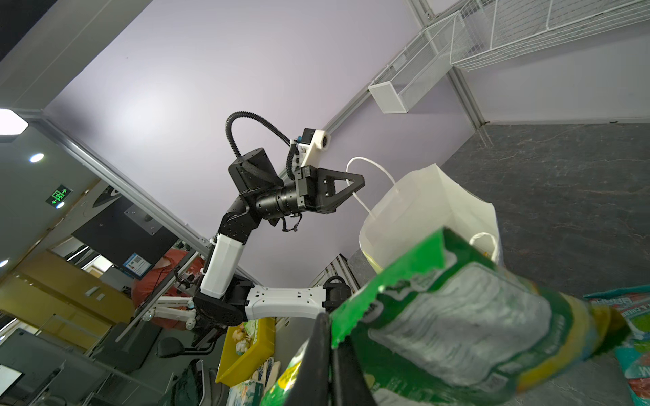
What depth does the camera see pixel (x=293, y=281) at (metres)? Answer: 0.890
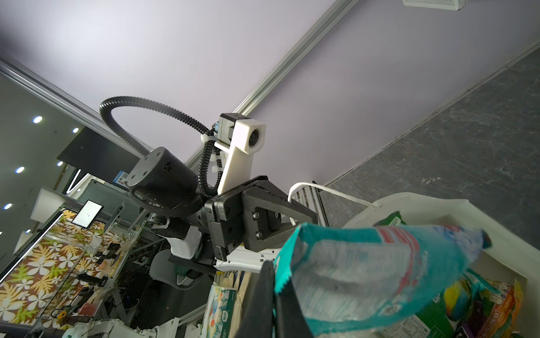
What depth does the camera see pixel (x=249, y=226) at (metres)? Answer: 0.206
